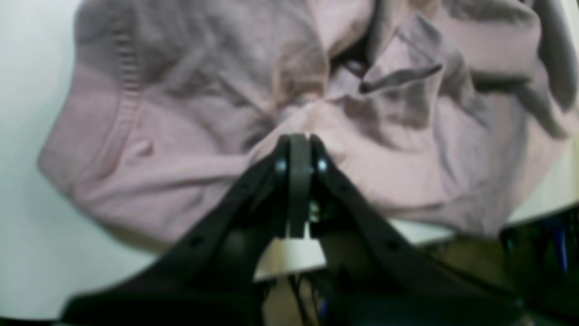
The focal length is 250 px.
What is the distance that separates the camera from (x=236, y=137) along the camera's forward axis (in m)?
0.150

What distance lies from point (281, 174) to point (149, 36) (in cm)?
9.5

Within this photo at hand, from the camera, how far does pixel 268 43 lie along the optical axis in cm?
13.1

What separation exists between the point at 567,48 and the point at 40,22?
42.2 cm

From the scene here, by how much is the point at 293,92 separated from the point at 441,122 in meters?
0.146

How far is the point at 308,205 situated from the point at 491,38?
0.849 feet

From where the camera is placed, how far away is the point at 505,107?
254mm

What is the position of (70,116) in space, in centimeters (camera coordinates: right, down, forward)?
(-10.7, -2.4, 11.6)

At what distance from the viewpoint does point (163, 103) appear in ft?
0.439

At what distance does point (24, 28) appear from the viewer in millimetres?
109

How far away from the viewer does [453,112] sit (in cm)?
22.3

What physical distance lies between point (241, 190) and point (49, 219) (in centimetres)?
10.8

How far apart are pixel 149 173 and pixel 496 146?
307mm

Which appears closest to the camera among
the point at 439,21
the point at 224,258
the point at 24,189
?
the point at 224,258

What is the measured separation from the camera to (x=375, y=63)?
17.3 cm

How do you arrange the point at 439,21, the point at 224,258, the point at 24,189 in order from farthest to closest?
1. the point at 439,21
2. the point at 24,189
3. the point at 224,258

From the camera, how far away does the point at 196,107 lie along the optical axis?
0.459ft

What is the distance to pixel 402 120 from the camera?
0.184 metres

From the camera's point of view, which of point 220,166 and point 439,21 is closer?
point 220,166

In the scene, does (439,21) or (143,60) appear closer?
(143,60)

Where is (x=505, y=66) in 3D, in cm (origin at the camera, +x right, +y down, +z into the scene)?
(20.5, -9.7, 23.6)

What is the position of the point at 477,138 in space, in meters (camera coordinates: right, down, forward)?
(0.178, -0.026, 0.236)
